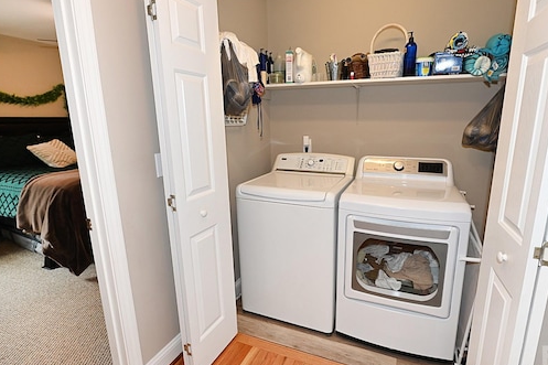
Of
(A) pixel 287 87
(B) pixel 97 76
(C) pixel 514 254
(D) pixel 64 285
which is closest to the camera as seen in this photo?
(C) pixel 514 254

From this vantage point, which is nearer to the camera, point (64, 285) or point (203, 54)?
point (203, 54)

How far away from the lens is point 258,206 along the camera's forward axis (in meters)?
1.82

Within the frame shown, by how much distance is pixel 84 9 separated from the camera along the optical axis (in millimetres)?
1125

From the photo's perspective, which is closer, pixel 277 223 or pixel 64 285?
pixel 277 223

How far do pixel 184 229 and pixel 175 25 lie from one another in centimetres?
92

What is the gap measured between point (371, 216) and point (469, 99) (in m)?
1.18

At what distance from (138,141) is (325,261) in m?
1.21

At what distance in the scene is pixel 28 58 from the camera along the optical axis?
4315 mm

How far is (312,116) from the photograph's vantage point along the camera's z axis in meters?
2.38

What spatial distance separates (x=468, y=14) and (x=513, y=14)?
0.86 ft

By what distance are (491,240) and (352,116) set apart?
144 centimetres

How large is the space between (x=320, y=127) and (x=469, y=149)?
1146 mm

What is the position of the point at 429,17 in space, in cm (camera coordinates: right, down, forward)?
(112, -118, 185)

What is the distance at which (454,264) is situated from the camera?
1375 millimetres

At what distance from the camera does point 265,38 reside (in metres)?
2.43

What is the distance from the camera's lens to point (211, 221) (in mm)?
1576

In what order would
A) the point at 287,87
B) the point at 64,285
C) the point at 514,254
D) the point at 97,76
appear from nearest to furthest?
the point at 514,254 < the point at 97,76 < the point at 287,87 < the point at 64,285

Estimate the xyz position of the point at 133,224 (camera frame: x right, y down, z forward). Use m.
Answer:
(-0.65, 0.20, 1.41)

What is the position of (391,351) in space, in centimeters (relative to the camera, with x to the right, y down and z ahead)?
(74, 104, 168)

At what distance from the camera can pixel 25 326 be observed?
84.1 inches

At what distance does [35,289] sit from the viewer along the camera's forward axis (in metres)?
2.58

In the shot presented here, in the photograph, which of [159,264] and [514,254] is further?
[159,264]
